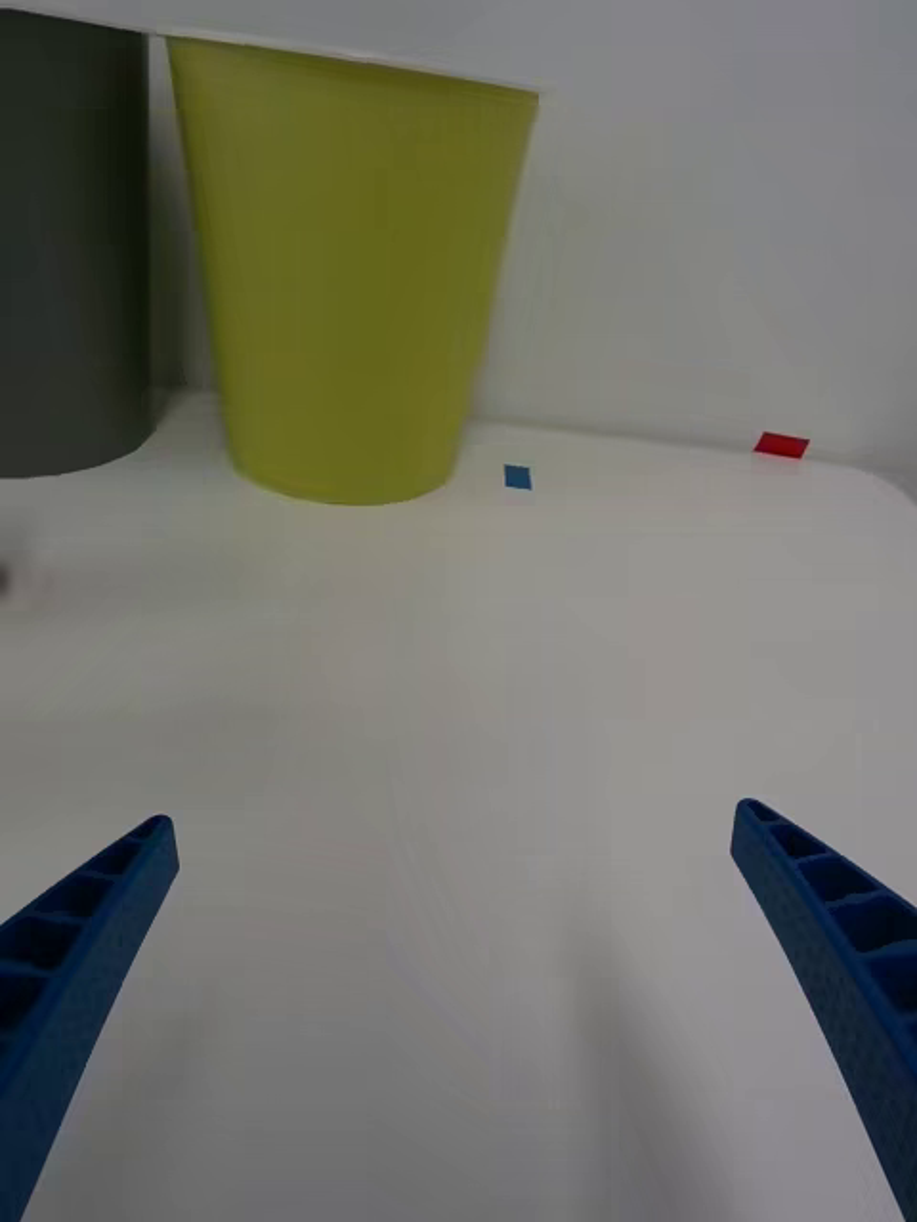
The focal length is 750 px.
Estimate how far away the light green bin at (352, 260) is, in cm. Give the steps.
Real size ≈ 22.5 cm
Opposite edges: (287, 490), (355, 64)
Size in the image = √((355 - 287)² + (490 - 64)²) = 431 px
Depth = focal length · real size / size in the image = 750 · 22.5 / 431 = 39.2 cm
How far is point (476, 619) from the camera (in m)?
0.385
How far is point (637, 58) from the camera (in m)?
0.482
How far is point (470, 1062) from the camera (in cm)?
20.9
